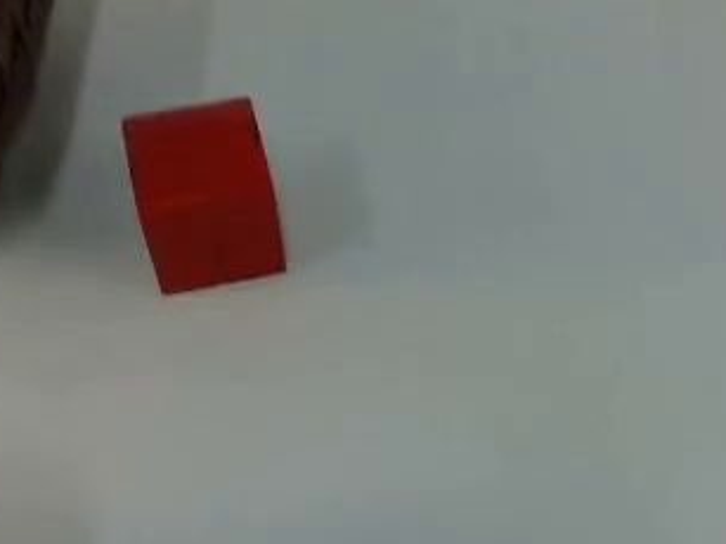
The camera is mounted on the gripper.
Grasp planning: width of the red cube? Use millimeters. Answer: 48 mm
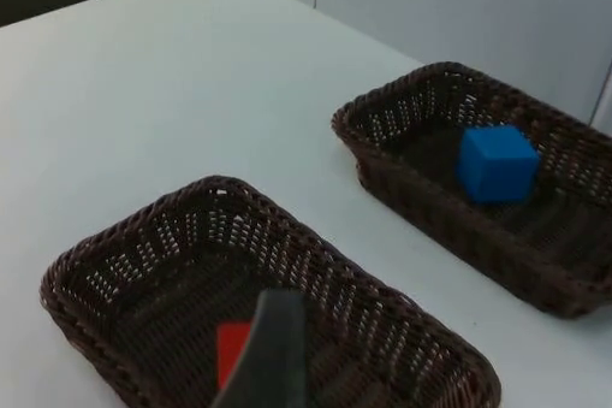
Grasp planning: width of the blue cube? Use millimeters. Answer: 69 mm
